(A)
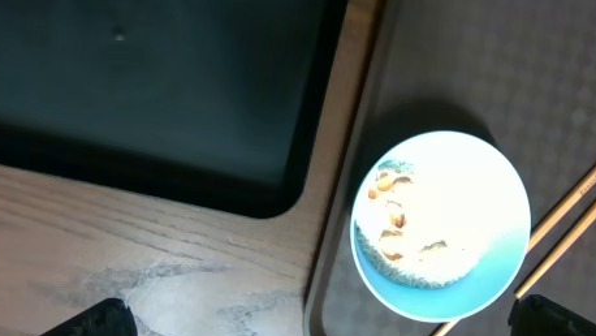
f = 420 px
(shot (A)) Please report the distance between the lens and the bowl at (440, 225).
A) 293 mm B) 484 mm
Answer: A)
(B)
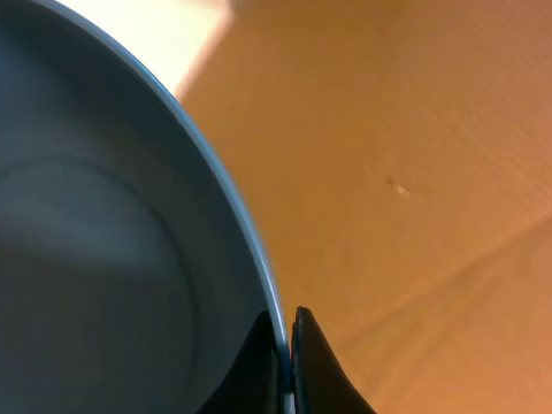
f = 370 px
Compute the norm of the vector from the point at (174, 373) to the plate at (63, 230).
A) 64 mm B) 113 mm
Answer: A)
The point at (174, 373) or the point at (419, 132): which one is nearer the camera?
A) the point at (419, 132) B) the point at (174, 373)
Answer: B)
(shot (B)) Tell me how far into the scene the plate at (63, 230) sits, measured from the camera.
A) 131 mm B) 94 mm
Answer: A)
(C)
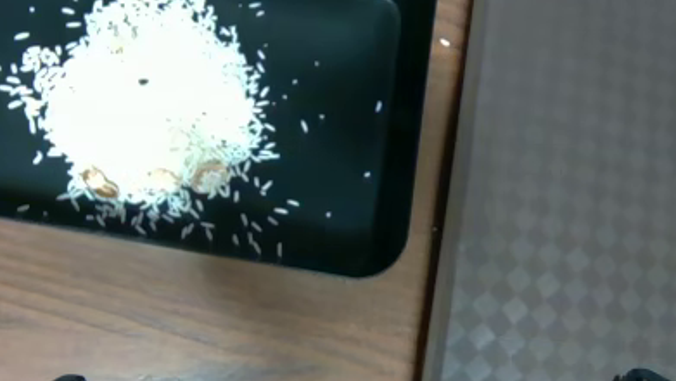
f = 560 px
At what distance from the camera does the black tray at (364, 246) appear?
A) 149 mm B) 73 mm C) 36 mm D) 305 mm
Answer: D)
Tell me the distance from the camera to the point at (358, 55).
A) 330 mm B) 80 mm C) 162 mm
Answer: A)
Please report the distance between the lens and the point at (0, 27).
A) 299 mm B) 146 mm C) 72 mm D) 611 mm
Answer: A)
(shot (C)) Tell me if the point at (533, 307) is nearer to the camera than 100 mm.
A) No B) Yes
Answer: A)
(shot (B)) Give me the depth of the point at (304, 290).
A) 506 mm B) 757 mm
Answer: A)
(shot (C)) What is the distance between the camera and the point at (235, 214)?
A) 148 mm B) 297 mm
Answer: B)
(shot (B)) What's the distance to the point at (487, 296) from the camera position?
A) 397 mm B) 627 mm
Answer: A)
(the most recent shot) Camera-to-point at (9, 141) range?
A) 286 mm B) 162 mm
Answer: A)
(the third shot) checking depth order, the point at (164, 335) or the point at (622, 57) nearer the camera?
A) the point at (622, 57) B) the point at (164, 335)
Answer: B)
